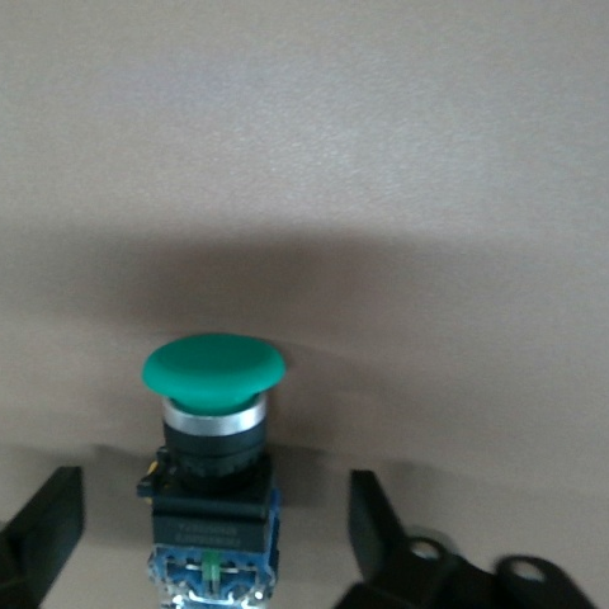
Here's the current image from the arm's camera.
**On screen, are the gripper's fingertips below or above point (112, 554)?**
above

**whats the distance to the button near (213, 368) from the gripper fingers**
5.4 centimeters

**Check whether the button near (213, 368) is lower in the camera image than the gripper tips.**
no

